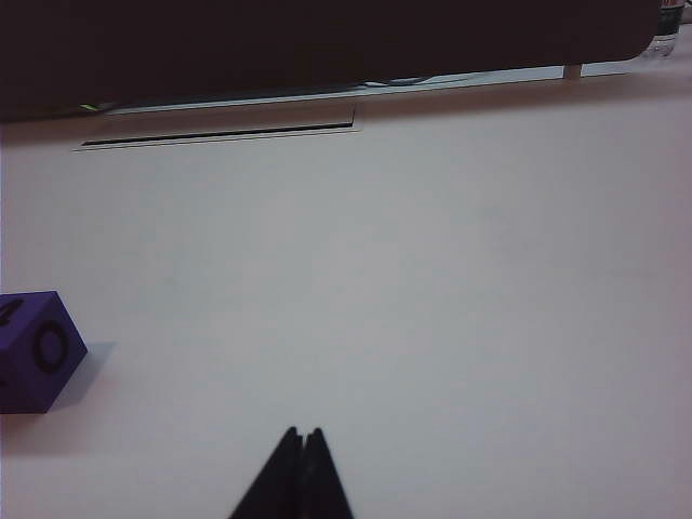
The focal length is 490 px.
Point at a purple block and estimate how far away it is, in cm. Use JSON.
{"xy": [34, 353], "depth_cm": 27.7}
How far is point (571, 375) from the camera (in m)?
0.269
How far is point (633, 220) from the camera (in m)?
0.393
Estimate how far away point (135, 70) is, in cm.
74.0
